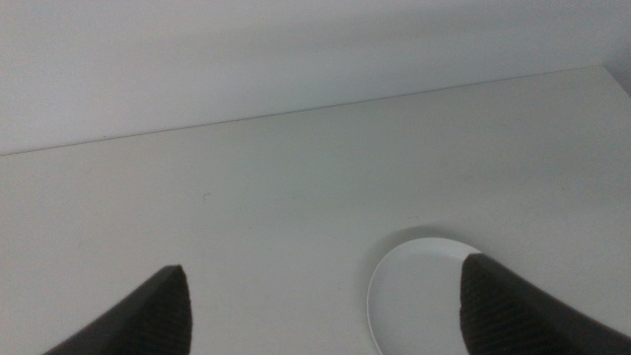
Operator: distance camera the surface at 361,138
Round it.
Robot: The camera is 65 centimeters from the surface at 361,138.
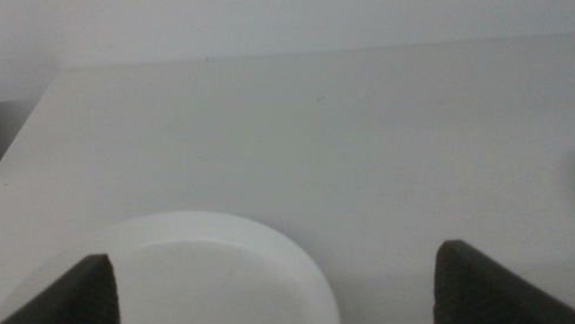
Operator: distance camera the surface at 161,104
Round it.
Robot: The camera is 53 centimeters from the surface at 161,104.
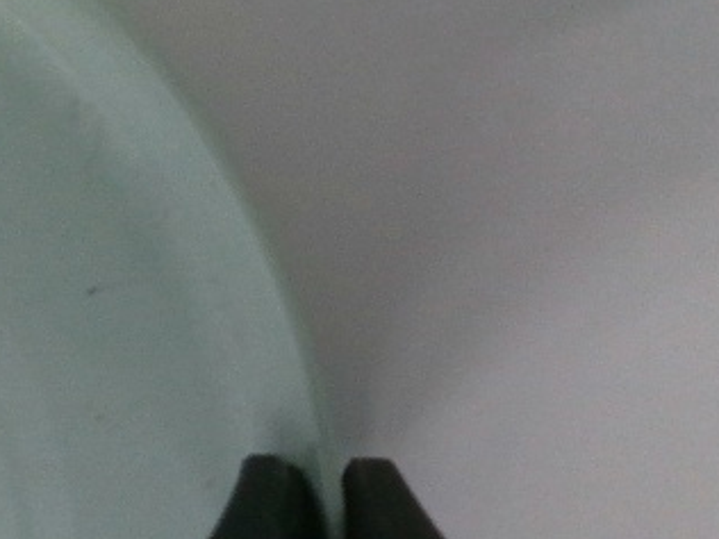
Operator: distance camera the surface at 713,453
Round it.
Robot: The camera is 13 centimeters from the surface at 713,453.
